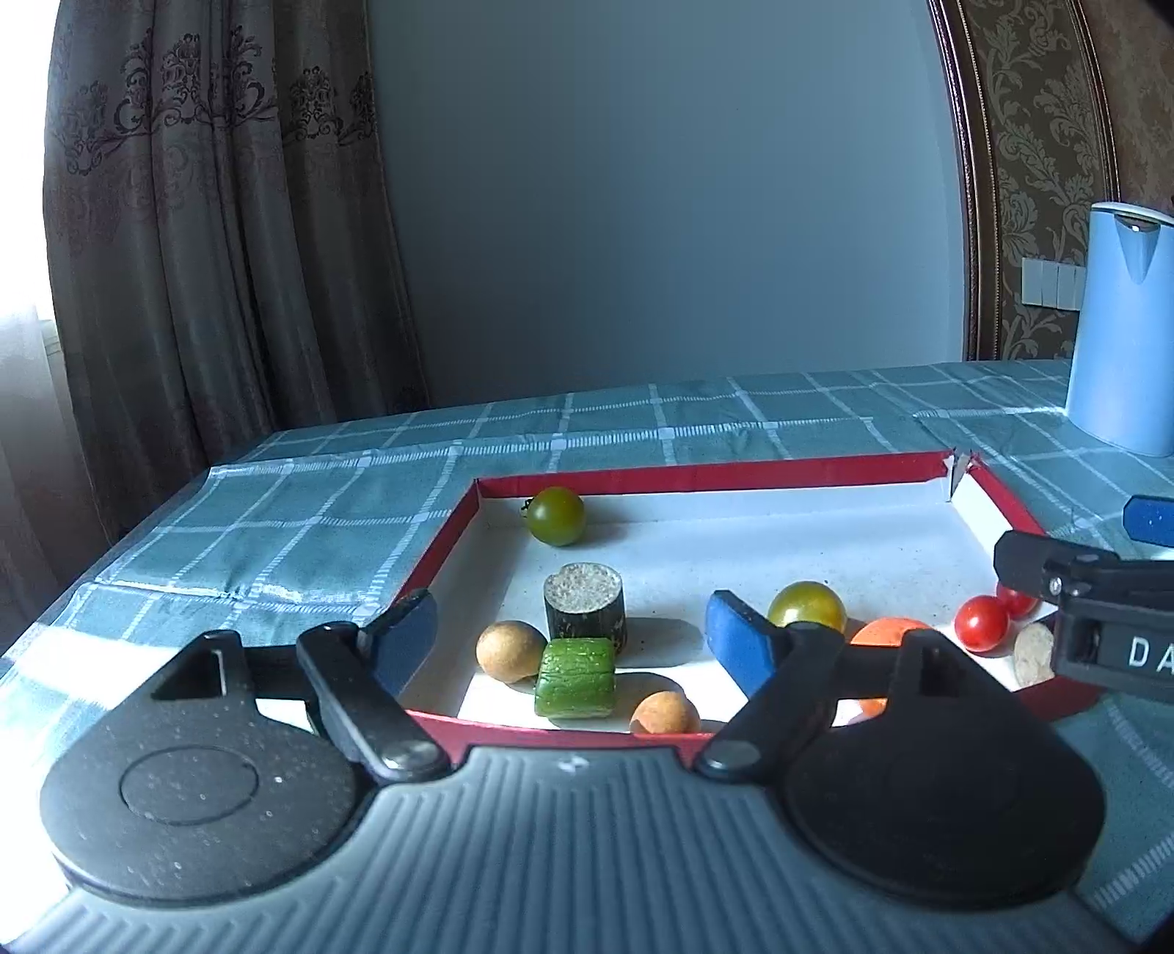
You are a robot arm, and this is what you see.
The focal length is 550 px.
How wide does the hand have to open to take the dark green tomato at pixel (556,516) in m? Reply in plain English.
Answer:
My estimate is 0.035 meters.
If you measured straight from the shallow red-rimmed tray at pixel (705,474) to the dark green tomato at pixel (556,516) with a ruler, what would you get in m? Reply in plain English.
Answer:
I get 0.094 meters.
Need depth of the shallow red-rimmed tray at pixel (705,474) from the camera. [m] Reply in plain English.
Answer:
Depth: 0.325 meters.
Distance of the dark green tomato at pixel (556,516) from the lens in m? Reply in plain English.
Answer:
The dark green tomato at pixel (556,516) sits about 0.311 meters away.
